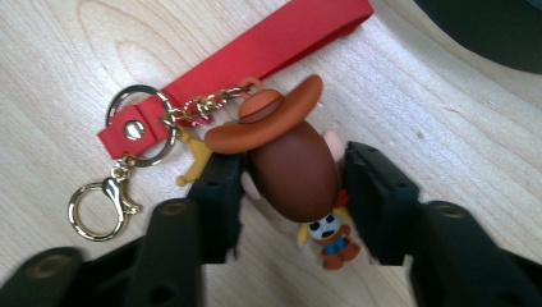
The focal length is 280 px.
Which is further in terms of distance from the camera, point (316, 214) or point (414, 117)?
point (414, 117)

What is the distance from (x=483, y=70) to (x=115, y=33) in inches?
5.58

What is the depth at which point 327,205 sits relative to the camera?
8.3 cm

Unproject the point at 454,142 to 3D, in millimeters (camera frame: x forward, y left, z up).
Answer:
(107, -71, 4)

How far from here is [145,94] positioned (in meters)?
0.11

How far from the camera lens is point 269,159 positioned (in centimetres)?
8.0

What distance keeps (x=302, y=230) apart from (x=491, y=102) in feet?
0.29

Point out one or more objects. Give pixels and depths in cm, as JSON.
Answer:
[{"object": "gold clasp", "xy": [102, 206], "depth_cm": 11.0}, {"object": "red strap", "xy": [235, 70], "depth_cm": 9.7}]

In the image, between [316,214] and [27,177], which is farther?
[27,177]

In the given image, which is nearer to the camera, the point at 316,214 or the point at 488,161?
the point at 316,214

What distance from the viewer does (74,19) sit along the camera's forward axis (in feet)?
0.35

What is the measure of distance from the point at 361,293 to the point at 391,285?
0.01m

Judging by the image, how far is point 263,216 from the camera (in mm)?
109

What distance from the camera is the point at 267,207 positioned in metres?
0.11

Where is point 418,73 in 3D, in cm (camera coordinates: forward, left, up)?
(10.6, -5.7, 3.0)

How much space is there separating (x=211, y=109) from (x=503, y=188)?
4.55 inches

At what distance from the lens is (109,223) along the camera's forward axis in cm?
11.0

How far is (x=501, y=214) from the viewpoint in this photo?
0.355 ft
